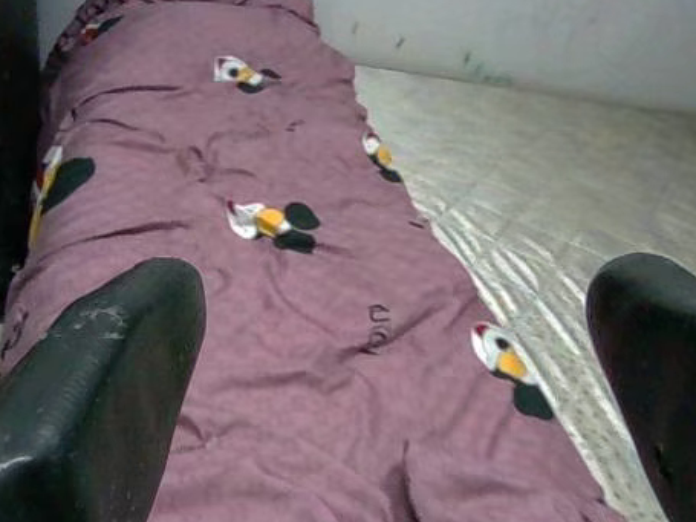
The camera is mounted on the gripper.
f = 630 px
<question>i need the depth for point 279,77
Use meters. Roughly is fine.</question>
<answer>1.17</answer>
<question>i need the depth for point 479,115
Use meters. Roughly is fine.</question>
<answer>1.38</answer>
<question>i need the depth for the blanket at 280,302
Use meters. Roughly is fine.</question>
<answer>0.67</answer>
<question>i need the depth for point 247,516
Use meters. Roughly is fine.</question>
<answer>0.46</answer>
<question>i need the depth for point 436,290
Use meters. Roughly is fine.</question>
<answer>0.74</answer>
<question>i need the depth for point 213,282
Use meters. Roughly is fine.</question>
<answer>0.68</answer>
